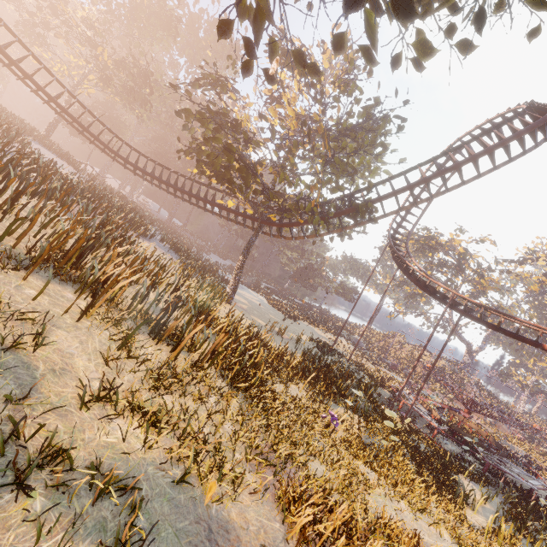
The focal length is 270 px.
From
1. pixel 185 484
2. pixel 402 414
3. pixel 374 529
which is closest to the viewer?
pixel 185 484

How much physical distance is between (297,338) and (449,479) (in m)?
13.7

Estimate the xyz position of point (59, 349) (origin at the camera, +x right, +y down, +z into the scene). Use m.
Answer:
(-3.44, 1.23, 4.39)

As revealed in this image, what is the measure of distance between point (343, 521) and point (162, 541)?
11.5 ft

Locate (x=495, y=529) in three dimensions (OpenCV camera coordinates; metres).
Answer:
(9.28, 10.70, 11.44)

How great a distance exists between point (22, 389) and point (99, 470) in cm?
142

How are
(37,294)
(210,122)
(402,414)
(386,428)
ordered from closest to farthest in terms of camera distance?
(37,294) → (386,428) → (210,122) → (402,414)

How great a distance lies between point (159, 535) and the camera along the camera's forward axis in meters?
2.85

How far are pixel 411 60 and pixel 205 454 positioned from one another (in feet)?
26.3

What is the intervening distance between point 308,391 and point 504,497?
13930 mm

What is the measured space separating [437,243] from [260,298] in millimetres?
32621

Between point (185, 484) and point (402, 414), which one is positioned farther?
point (402, 414)

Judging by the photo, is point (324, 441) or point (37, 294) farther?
point (324, 441)

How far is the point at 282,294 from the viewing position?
59.0 meters

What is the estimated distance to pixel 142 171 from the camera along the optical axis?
25562mm

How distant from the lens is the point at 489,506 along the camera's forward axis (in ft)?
46.8

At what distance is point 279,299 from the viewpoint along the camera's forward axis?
4738 centimetres

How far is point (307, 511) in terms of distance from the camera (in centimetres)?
423

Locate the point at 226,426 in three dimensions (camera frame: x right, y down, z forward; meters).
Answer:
(-0.97, 3.17, 5.69)

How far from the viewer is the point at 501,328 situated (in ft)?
53.8

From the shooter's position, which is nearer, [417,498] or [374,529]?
[374,529]

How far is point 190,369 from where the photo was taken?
6504 millimetres

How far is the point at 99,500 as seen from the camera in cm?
276
